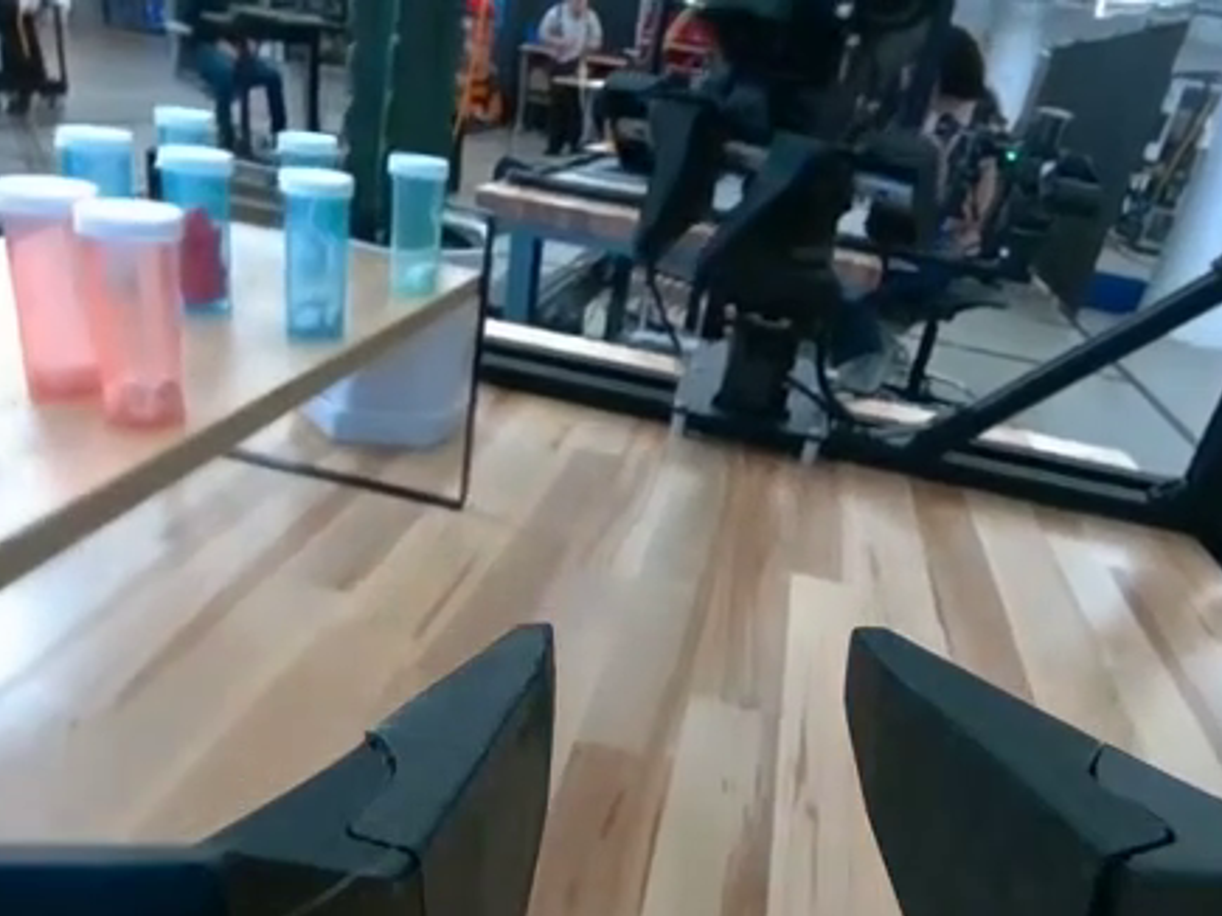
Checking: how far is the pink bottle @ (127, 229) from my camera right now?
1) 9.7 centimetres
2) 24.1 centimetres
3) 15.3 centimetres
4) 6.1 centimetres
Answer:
2
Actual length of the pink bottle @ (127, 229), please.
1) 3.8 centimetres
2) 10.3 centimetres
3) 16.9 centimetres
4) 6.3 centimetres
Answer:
4
